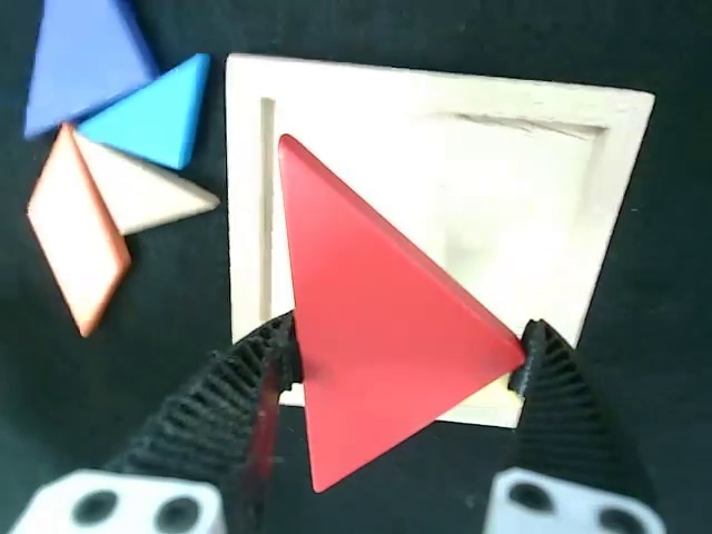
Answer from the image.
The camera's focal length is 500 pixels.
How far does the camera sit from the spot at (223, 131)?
around 166 millimetres
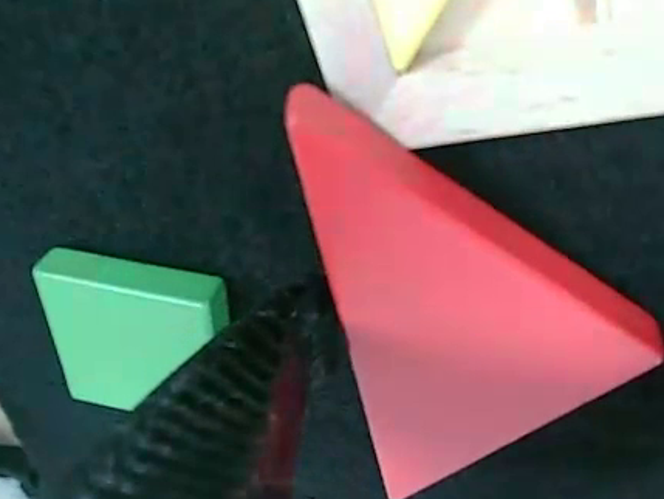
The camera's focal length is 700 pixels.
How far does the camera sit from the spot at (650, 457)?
around 131 millimetres
